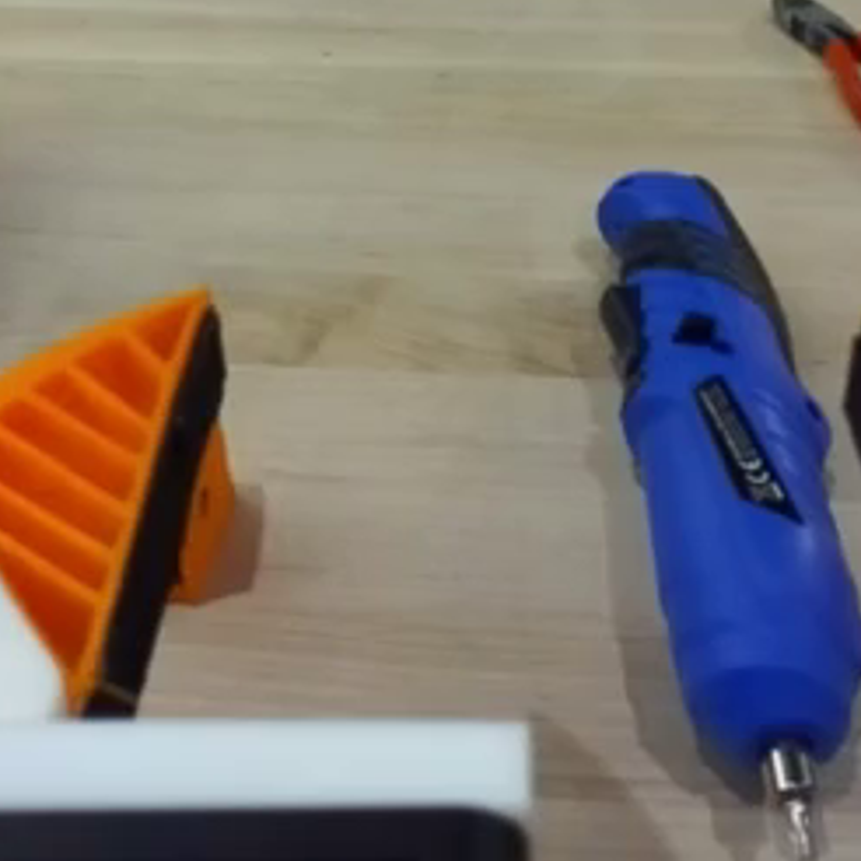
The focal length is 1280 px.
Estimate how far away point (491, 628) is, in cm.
33.2
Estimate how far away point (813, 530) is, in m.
0.303
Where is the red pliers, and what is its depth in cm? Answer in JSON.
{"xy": [848, 50], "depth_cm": 53.4}
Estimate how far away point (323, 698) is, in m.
0.316
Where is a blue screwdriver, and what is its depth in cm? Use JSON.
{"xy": [722, 421], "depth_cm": 32.9}
